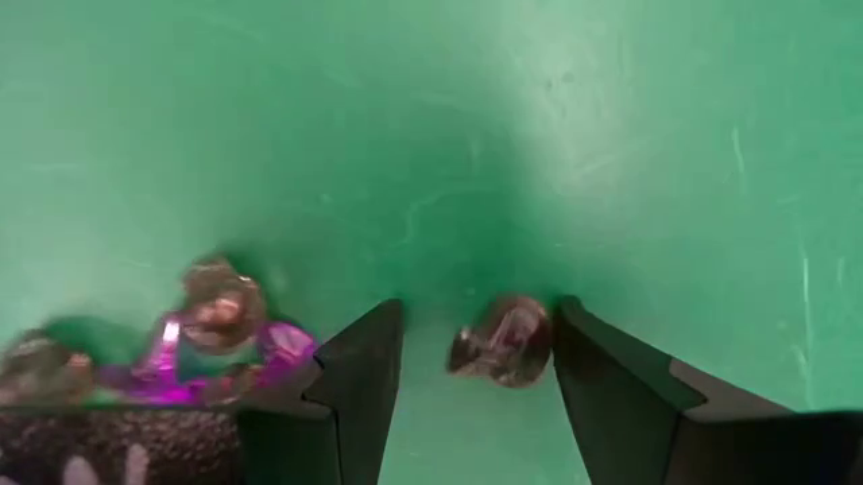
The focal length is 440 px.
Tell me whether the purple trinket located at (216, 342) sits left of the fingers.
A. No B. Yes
B.
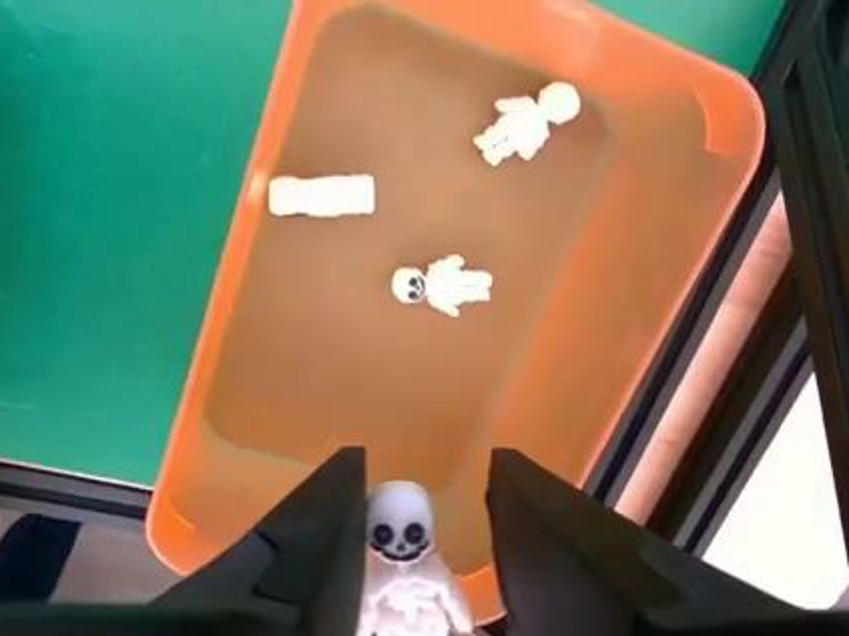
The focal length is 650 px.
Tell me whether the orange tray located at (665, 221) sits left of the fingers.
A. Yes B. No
B.
